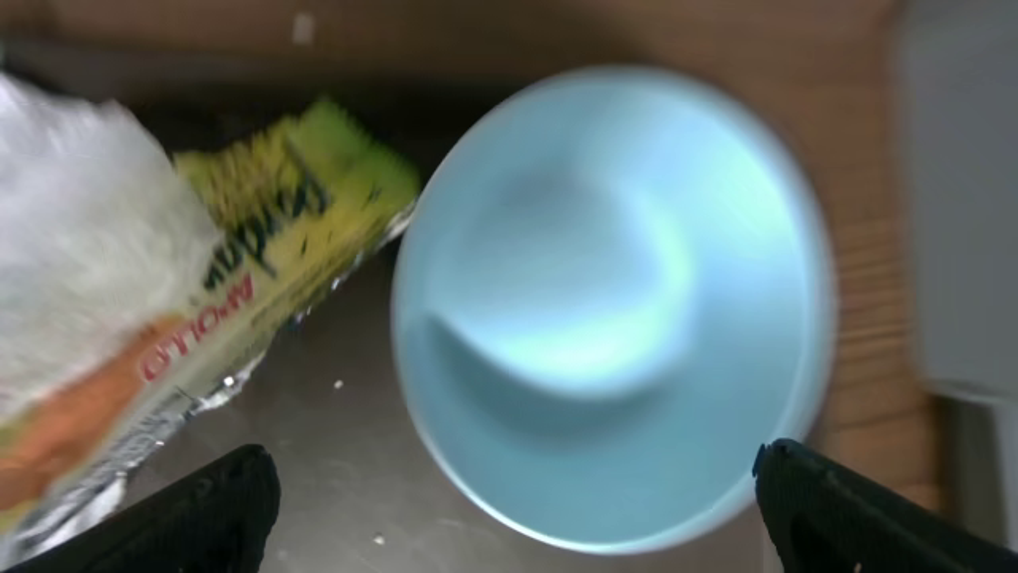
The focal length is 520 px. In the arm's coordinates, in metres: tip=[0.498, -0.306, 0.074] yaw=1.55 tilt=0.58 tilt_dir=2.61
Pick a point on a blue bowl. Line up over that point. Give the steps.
Blue bowl: pixel (613, 300)
Going straight down, the gripper lands at: (460, 423)
Gap right in the picture ≈ 0.056 m
Gap up in the picture ≈ 0.033 m
Picture right, in the arm's axes = (cos(yaw), sin(yaw)) = (cos(1.55), sin(1.55)) = (0.021, 1.000)
Picture up, in the arm's axes = (-sin(yaw), cos(yaw)) = (-1.000, 0.021)
Move = gap right * picture right + gap up * picture up = 0.056 * (0.021, 1.000) + 0.033 * (-1.000, 0.021) = (-0.032, 0.057) m
Target = tip + move = (0.498, -0.306) + (-0.032, 0.057) = (0.466, -0.249) m
Length of the move = sqrt((-0.032)^2 + 0.057^2) = 0.065 m
Lined up before the move (within 0.02 m)? 0.065 >= 0.02, so no
